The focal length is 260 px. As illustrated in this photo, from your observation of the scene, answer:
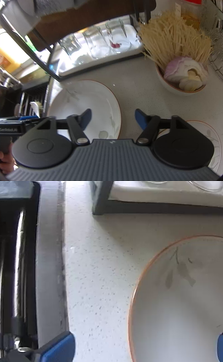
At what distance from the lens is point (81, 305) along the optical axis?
213 millimetres

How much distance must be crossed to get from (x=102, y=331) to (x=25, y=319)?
2.63 inches

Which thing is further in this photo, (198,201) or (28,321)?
(198,201)

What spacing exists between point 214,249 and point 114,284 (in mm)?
100

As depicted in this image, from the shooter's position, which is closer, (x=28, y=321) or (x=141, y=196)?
(x=28, y=321)

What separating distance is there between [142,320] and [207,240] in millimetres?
99

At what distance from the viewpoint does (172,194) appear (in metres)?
0.262

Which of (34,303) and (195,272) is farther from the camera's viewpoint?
(195,272)

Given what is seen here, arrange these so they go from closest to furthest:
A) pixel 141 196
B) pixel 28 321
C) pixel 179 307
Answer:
pixel 28 321, pixel 179 307, pixel 141 196

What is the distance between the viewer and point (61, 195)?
25.7cm

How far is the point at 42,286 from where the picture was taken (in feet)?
0.703

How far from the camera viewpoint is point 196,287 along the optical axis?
240 mm

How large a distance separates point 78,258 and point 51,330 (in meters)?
0.068

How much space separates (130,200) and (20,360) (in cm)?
20.0

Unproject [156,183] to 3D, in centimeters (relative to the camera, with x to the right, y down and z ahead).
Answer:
(4.8, -9.7, 27.1)

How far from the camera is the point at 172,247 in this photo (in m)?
0.215

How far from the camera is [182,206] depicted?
0.894ft

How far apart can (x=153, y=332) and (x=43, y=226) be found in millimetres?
138

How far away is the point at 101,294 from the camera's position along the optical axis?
0.724ft

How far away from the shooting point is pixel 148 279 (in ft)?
0.656

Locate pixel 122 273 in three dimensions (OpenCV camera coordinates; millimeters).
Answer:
(10, 2, 233)

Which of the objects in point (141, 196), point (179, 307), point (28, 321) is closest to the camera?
point (28, 321)

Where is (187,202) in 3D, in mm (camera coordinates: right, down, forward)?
(82, -76, 269)
